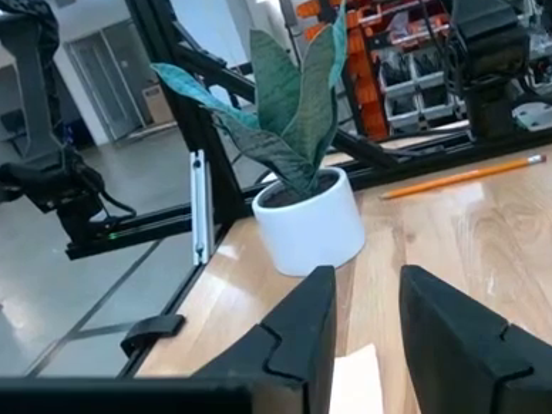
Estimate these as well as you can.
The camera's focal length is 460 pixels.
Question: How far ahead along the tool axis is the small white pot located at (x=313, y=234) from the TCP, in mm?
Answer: Estimated 291 mm.

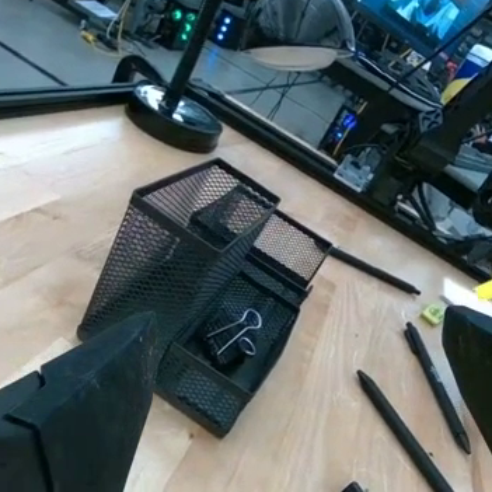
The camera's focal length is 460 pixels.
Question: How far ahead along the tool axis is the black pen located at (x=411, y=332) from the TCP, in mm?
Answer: Estimated 292 mm.

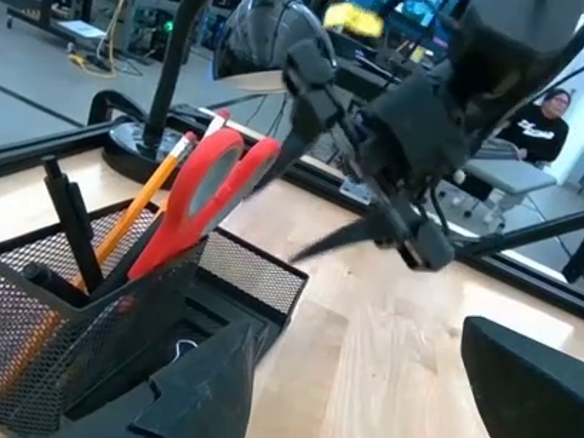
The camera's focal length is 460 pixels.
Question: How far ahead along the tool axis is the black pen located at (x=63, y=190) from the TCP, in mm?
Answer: Estimated 114 mm.

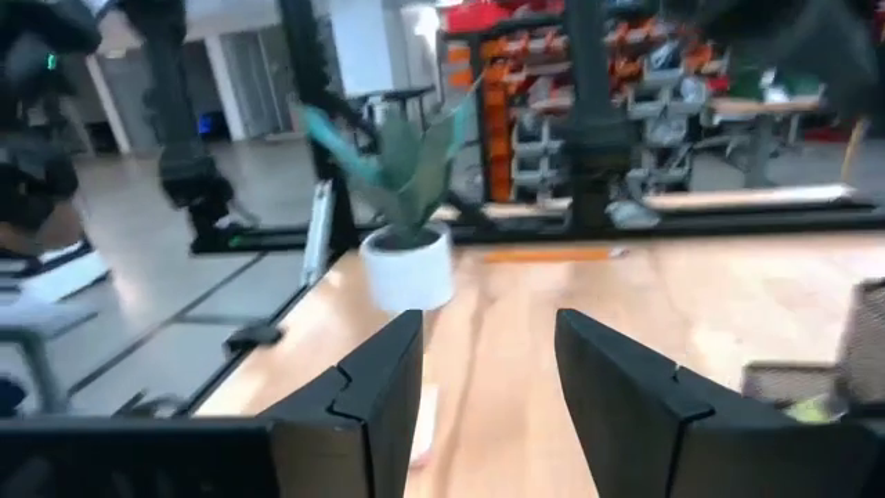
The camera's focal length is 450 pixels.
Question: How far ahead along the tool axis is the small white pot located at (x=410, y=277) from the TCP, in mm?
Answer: Estimated 332 mm.

